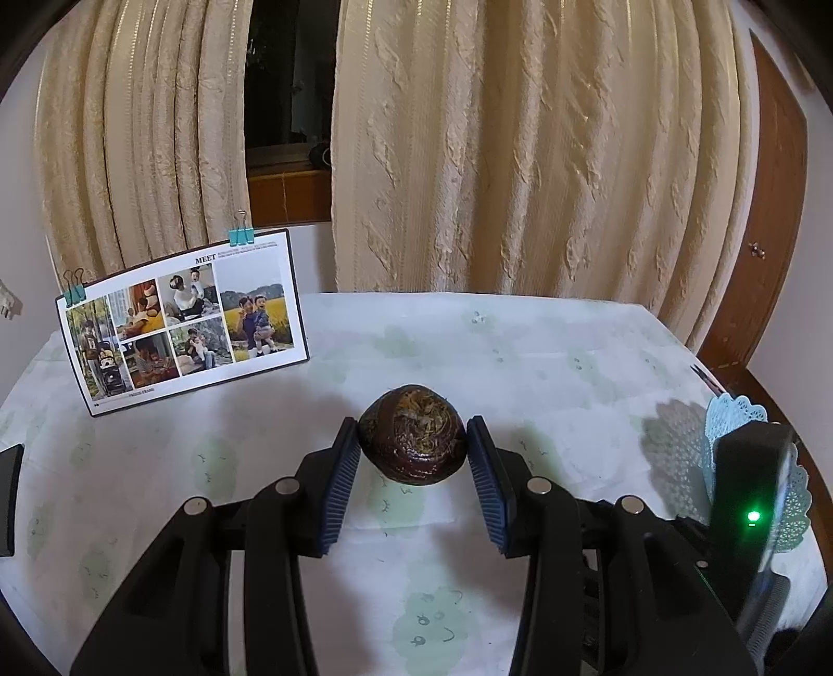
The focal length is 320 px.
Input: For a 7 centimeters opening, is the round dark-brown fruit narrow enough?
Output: yep
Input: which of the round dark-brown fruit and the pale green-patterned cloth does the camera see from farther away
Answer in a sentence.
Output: Of the round dark-brown fruit and the pale green-patterned cloth, the more remote from the camera is the pale green-patterned cloth.
